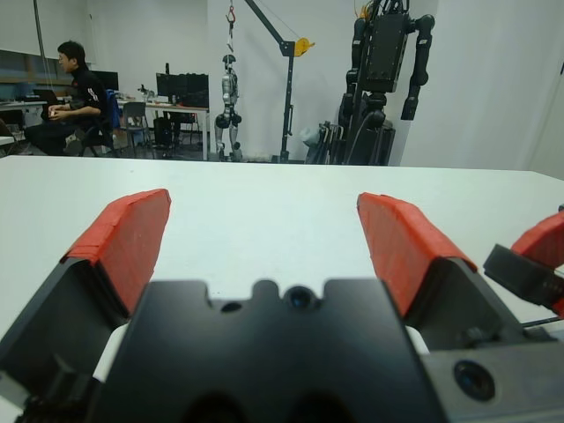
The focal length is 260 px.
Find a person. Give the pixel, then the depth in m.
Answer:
(75, 98), 2.161 m

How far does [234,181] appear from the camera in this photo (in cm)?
52.7

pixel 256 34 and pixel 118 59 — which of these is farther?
pixel 118 59

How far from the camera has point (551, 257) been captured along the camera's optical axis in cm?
16.4

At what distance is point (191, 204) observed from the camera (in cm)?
39.9

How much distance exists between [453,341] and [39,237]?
37.7 centimetres

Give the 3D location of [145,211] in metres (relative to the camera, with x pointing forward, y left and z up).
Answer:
(0.107, 0.048, 0.004)

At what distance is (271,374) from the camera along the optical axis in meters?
0.04

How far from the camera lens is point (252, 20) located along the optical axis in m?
2.36

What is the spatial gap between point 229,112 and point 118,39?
3.02 metres

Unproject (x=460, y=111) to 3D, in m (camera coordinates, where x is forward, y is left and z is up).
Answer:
(1.927, -1.423, 0.814)

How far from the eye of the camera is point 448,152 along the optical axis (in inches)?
80.03

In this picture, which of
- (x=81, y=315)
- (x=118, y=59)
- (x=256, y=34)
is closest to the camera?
(x=81, y=315)

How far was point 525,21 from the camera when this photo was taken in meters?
1.69

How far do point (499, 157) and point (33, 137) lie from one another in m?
3.56

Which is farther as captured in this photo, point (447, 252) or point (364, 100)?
point (364, 100)

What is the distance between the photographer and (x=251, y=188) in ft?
1.62

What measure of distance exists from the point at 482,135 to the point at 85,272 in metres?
2.67
